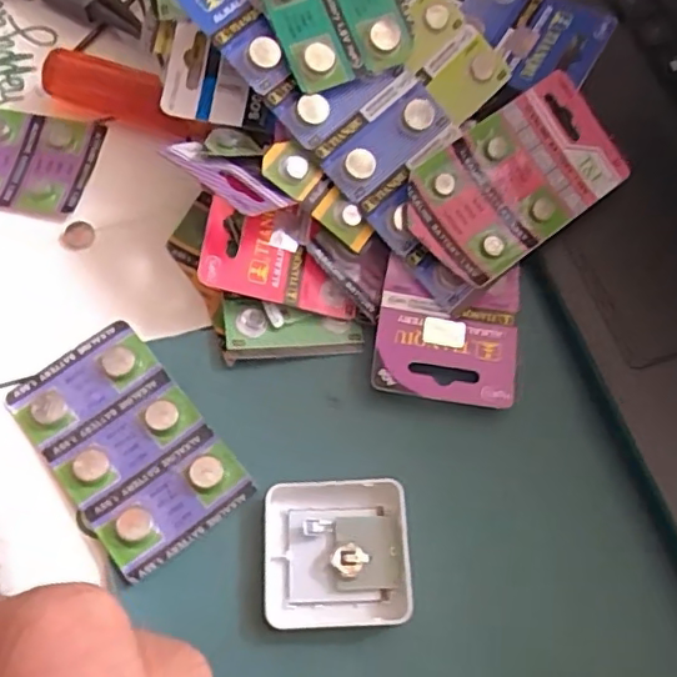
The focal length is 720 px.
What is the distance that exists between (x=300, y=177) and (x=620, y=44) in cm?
15.4

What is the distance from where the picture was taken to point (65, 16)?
1.090ft

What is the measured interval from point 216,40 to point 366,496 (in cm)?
16.9

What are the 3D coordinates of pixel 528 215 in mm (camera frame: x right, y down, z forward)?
(70, -45, 265)

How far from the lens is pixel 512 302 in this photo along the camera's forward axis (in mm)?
267

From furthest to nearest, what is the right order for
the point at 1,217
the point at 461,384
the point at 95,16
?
the point at 95,16 > the point at 1,217 > the point at 461,384

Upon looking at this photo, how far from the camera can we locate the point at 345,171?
0.260m

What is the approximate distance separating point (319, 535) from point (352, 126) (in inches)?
5.72

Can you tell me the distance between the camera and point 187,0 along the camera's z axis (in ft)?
0.842

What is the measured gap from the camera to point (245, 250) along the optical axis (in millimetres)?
260

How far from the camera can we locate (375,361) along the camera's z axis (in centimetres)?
25.7

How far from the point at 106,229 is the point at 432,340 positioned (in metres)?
0.137

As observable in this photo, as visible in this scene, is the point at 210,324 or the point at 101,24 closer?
the point at 210,324

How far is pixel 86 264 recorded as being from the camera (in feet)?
0.930

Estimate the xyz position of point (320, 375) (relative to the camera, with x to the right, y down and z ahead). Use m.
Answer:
(-0.007, 0.014, 0.264)

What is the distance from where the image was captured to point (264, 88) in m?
0.258

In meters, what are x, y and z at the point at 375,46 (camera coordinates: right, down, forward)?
(0.013, -0.105, 0.258)

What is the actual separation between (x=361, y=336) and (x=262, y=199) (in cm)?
6.2

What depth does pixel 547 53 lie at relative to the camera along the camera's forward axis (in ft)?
0.953

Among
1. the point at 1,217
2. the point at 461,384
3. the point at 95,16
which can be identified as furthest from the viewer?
the point at 95,16

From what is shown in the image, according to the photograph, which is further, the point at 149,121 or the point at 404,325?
the point at 149,121

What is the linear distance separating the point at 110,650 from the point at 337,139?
0.671ft

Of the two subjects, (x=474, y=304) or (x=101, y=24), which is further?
(x=101, y=24)
